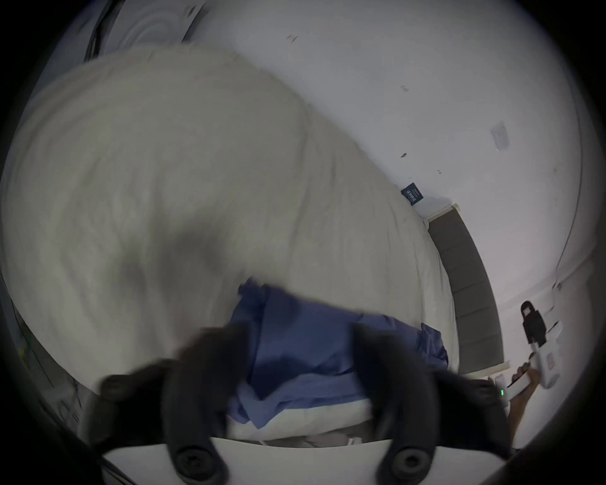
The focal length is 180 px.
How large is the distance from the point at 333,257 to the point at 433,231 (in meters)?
1.263

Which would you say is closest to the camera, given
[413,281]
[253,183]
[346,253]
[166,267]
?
[166,267]

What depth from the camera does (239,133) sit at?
273 millimetres

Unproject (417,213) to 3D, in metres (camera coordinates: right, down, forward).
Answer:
(0.880, -0.227, 1.197)

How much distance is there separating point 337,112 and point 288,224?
0.972 metres

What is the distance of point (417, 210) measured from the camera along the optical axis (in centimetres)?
126.6

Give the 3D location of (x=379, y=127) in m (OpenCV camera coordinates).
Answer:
(0.458, -0.696, 0.872)

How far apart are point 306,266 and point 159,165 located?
234 mm

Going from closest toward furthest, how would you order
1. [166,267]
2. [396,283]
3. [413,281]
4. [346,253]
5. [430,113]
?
[166,267]
[346,253]
[396,283]
[413,281]
[430,113]

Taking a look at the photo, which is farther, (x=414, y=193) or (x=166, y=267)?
(x=414, y=193)

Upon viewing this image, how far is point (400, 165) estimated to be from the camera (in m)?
1.032

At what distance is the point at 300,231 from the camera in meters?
0.262

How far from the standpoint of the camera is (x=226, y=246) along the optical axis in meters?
0.182

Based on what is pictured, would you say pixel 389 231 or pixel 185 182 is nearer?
pixel 185 182

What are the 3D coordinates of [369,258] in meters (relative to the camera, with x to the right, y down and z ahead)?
(0.143, 0.032, 0.371)

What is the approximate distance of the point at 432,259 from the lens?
82.8 centimetres

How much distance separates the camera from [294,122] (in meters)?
0.441

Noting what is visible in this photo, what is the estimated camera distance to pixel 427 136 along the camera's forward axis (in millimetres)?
825

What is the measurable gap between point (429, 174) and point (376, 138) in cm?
48.6

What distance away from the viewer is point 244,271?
0.185 m

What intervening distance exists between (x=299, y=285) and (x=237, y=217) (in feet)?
0.372

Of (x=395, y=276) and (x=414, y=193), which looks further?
(x=414, y=193)

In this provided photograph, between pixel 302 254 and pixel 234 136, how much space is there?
232mm
